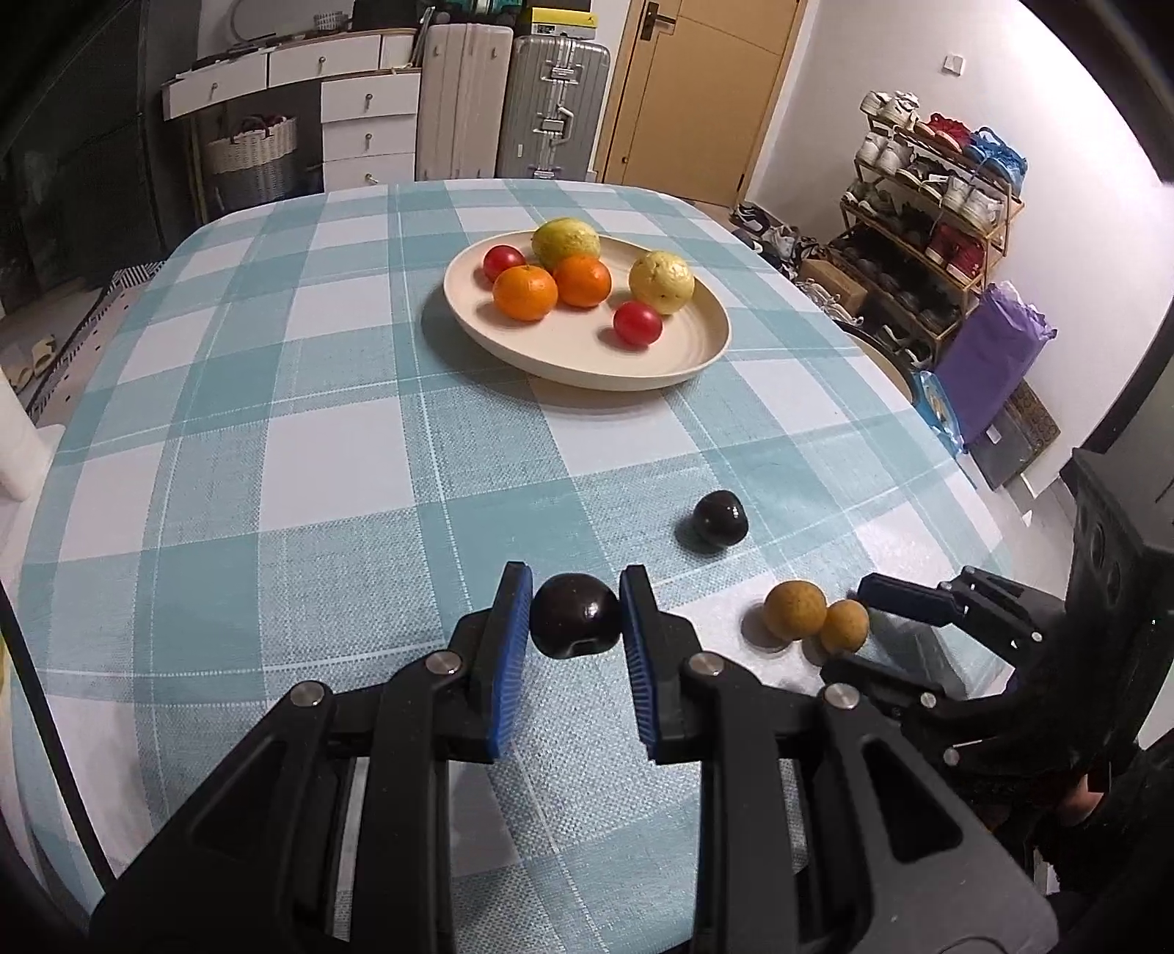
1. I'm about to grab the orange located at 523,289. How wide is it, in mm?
Around 49 mm.
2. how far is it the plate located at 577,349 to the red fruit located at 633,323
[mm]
Around 47 mm.
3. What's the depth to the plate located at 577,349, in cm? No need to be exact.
Around 33 cm.
